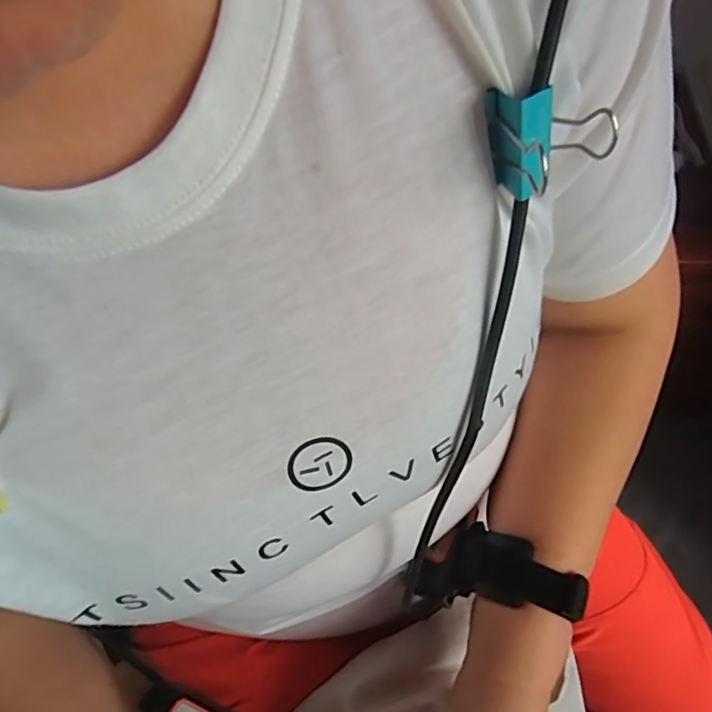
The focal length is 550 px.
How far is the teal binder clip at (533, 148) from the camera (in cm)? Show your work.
Endpoints: (488, 137), (618, 137)
Actual span ≈ 4.2 cm
Span in pixels = 618 - 488 = 130 px
Distance = focal length · actual span / span in pixels = 550 · 4.2 / 130 = 17.8 cm
